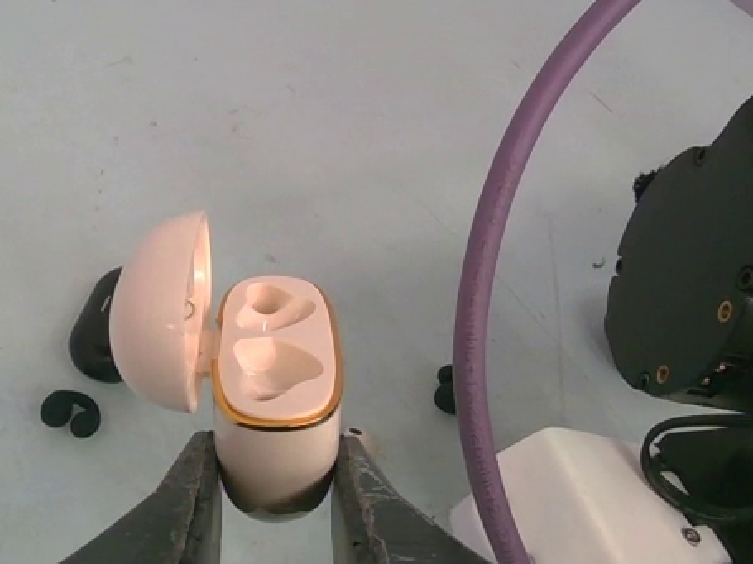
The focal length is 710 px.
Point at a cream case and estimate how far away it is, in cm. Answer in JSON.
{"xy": [263, 349], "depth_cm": 13.1}
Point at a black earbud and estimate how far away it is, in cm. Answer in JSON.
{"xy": [70, 402], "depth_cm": 32.8}
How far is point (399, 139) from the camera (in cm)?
48.3
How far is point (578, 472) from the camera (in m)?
0.204
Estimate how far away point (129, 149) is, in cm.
44.3
